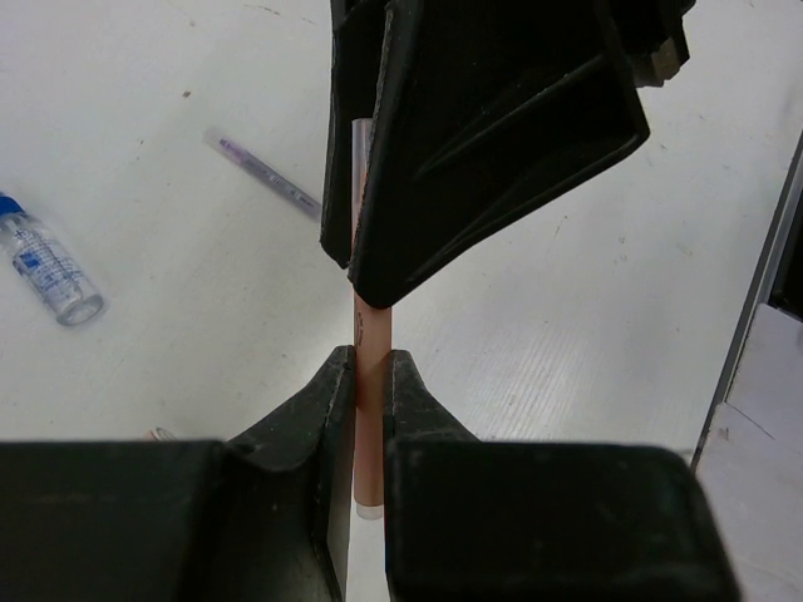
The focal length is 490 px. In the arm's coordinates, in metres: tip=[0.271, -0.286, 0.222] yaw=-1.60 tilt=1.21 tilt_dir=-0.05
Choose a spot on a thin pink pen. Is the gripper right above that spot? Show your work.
Thin pink pen: pixel (373, 364)
Where the gripper would land: (374, 361)
Gap right in the picture: about 0.000 m
Gap up in the picture: about -0.002 m
Picture right, in the arm's axes = (cos(yaw), sin(yaw)) = (cos(-1.60), sin(-1.60)) = (-0.029, -1.000)
Picture up, in the arm's axes = (-sin(yaw), cos(yaw)) = (1.000, -0.029)
Move = gap right * picture right + gap up * picture up = 0.000 * (-0.029, -1.000) + (-0.002) * (1.000, -0.029) = (-0.002, 0.000) m
Target = tip + move = (0.271, -0.286) + (-0.002, 0.000) = (0.269, -0.286) m
Length of the move = sqrt((-0.002)^2 + 0.000^2) = 0.002 m
Lined up (within 0.02 m)? 0.002 < 0.02, so yes
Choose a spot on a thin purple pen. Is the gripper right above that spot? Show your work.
Thin purple pen: pixel (265, 176)
Where the gripper would land: (374, 361)
Gap right in the picture: about -0.083 m
Gap up in the picture: about 0.187 m
Picture right, in the arm's axes = (cos(yaw), sin(yaw)) = (cos(-1.60), sin(-1.60)) = (-0.029, -1.000)
Picture up, in the arm's axes = (-sin(yaw), cos(yaw)) = (1.000, -0.029)
Move = gap right * picture right + gap up * picture up = -0.083 * (-0.029, -1.000) + 0.187 * (1.000, -0.029) = (0.189, 0.078) m
Target = tip + move = (0.271, -0.286) + (0.189, 0.078) = (0.460, -0.208) m
Length of the move = sqrt(0.189^2 + 0.078^2) = 0.204 m
Lined up (within 0.02 m)? 0.204 >= 0.02, so no
